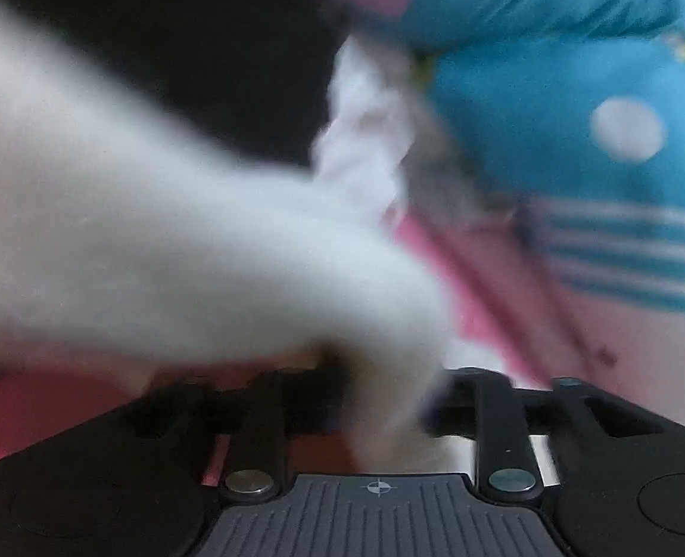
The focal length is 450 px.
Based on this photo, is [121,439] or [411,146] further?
[411,146]

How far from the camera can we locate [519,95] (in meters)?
0.324

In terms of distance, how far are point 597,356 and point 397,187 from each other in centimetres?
22.0

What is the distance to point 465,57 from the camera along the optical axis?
35.5 cm

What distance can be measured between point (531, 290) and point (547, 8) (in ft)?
0.841

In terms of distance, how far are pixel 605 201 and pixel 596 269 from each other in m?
0.053

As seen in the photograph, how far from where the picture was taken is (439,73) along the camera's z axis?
0.368 metres

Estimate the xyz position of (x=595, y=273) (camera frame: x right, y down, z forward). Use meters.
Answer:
(0.194, -0.002, 0.304)

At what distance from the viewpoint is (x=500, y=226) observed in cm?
37.4

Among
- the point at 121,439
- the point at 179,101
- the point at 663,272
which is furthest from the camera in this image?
the point at 663,272

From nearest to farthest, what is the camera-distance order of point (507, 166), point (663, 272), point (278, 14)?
1. point (278, 14)
2. point (663, 272)
3. point (507, 166)

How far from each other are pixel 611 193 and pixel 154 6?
1.029ft

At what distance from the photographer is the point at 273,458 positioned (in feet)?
0.230

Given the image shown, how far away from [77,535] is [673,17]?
565 millimetres

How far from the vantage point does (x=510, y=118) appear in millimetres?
329

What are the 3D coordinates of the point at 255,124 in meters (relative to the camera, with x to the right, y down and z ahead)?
(-0.038, -0.066, 0.183)

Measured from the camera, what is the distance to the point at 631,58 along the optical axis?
0.302m

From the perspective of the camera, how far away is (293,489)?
64mm

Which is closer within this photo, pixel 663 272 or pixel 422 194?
pixel 663 272

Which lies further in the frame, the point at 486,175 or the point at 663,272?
the point at 486,175

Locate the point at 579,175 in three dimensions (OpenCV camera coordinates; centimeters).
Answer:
(17.9, -7.7, 29.9)

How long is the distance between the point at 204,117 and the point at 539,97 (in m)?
0.278

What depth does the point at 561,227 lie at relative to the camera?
316 mm
